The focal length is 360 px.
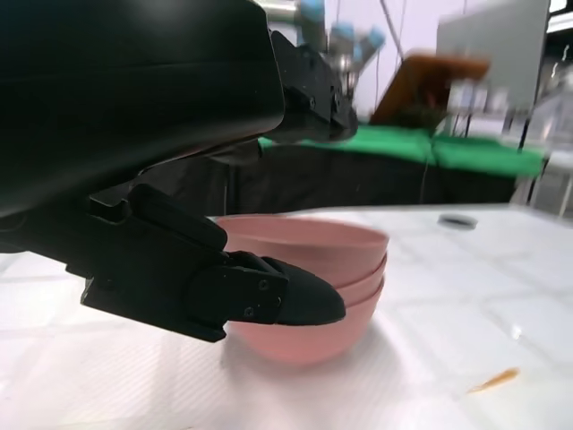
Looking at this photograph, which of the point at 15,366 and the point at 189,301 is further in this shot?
the point at 15,366

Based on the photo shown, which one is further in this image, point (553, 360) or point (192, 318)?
point (553, 360)

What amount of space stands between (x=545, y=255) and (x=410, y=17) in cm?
158.1

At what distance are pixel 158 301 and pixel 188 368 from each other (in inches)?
6.49

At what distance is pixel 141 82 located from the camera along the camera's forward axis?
6.1 cm

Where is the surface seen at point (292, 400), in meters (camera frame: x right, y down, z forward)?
(0.001, 0.110, 0.209)

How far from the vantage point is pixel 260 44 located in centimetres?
7.6

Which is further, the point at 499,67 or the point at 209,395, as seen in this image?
the point at 499,67

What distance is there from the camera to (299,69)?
10.8 cm

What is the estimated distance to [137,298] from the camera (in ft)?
0.280

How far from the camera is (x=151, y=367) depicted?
0.752 ft

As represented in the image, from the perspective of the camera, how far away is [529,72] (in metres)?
1.075

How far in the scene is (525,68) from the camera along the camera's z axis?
1.086 meters

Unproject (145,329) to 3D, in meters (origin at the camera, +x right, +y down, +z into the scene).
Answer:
(-0.111, 0.087, 0.269)

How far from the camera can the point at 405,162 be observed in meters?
0.828

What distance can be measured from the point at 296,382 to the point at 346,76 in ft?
3.744

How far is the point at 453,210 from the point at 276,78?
65.6cm

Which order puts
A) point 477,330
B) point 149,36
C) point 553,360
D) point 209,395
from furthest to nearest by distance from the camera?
point 477,330 > point 553,360 > point 209,395 > point 149,36

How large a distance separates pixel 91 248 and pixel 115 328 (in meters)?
0.224

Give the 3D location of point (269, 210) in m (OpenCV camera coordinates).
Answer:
(-0.047, -0.011, 0.792)

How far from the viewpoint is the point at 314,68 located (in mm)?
115

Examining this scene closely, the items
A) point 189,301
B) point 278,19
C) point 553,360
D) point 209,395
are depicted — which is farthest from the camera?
point 278,19
